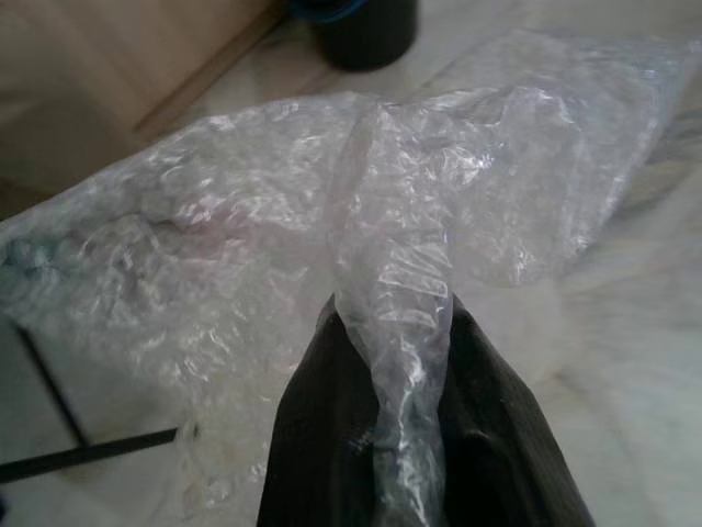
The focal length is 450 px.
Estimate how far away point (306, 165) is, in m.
0.124
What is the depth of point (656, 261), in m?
0.852
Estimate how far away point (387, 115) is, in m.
0.094
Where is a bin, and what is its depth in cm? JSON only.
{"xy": [369, 27], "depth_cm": 85.3}
